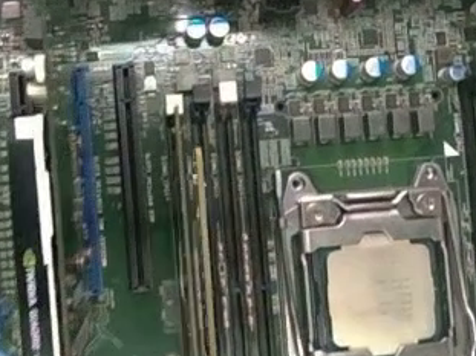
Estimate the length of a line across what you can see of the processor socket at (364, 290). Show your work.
True size ≈ 7.4 cm
Edge pixels: (286, 299), (464, 279)
Apparent size = √((464 - 286)² + (299 - 279)²) = 179 px
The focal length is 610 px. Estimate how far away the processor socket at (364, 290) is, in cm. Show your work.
Depth = focal length · true size / apparent size = 610 · 7.4 / 179 = 25.2 cm
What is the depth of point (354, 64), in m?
0.253
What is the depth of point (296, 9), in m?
0.246
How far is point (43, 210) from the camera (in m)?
0.176
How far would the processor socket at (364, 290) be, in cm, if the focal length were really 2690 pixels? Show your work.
Depth = focal length · true size / apparent size = 2690 · 7.4 / 179 = 111.2 cm
